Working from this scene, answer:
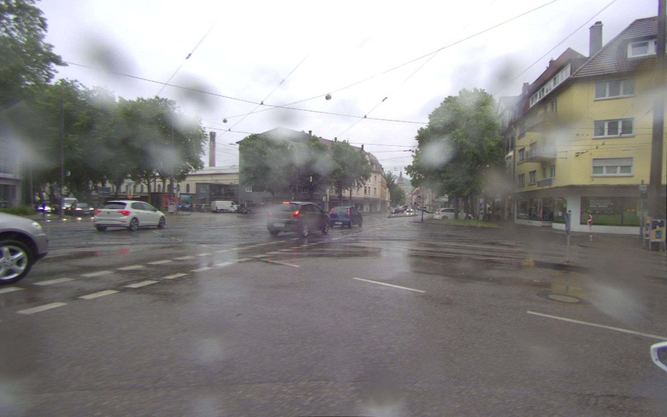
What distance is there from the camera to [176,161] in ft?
212

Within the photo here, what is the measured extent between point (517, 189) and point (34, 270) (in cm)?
3678

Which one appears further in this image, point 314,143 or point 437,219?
point 314,143

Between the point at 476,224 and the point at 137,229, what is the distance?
25.0 meters

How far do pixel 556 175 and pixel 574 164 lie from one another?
8.01ft

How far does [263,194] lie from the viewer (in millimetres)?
69245

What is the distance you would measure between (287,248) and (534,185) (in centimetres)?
2878

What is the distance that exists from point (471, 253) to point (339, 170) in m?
56.0

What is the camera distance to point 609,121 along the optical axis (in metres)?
25.7

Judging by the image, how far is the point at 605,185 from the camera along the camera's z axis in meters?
25.5

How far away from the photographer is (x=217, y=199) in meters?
67.2

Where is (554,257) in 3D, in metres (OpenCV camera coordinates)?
(6.00, 1.23, 9.41)

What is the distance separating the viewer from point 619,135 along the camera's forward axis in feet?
82.4

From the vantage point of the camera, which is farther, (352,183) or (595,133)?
(352,183)

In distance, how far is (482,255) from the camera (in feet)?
34.5

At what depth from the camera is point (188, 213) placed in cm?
4572

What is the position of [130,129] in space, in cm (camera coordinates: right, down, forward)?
(-3118, -1193, 5200)

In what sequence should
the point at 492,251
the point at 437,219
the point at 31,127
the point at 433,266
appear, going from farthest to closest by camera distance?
the point at 31,127 > the point at 437,219 > the point at 492,251 > the point at 433,266

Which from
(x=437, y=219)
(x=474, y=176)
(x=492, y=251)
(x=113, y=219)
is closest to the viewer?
(x=492, y=251)

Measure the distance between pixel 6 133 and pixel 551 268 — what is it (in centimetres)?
5438

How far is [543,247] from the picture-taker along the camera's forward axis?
42.1 feet

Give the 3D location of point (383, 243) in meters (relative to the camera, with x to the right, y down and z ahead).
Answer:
(1.81, 1.20, 12.98)
